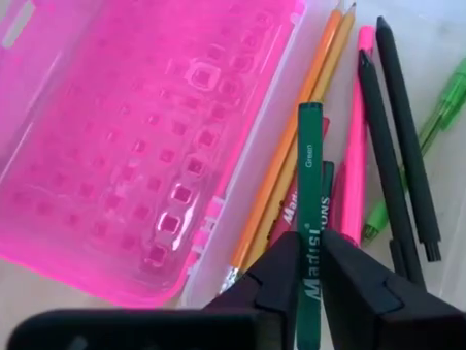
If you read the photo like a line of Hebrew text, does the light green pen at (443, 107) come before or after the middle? before
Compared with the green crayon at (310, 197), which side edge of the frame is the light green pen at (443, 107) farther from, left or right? left
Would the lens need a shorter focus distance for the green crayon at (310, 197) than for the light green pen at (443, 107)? yes
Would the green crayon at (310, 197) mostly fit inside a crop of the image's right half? yes
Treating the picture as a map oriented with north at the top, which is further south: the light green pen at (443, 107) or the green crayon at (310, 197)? the green crayon
